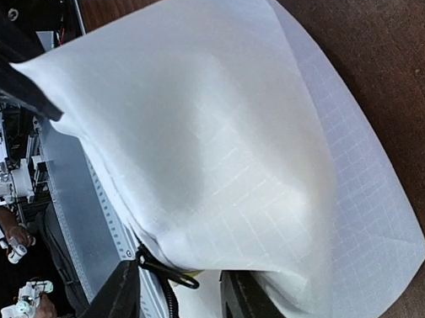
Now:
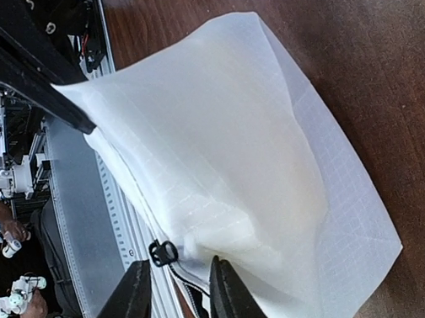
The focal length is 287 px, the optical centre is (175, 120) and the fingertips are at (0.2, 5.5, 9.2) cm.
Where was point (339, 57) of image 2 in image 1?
[332, 17]
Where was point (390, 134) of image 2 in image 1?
[403, 106]
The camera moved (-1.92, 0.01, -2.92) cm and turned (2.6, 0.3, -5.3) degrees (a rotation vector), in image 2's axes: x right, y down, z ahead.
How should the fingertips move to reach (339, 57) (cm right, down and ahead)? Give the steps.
Same point in image 1: (332, 17)
Lens distortion: too large to triangulate
Depth ≈ 15.8 cm
Right of the camera ≈ 10.4 cm
Down from the camera ≈ -4.0 cm
Offset = (right, down, depth) - fingertips = (10.4, -4.0, 15.8) - (0.2, 5.5, 9.2) = (10.2, -9.5, 6.6) cm
Would the fingertips close on that exact spot? no
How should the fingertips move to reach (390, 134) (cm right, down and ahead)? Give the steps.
Same point in image 1: (403, 106)
Lens distortion: too large to triangulate
Depth ≈ 13.3 cm
Right of the camera ≈ 12.5 cm
Down from the camera ≈ 0.8 cm
Offset = (right, down, depth) - fingertips = (12.5, 0.8, 13.3) - (0.2, 5.5, 9.2) = (12.3, -4.7, 4.1) cm
Would the fingertips close on that exact spot? no
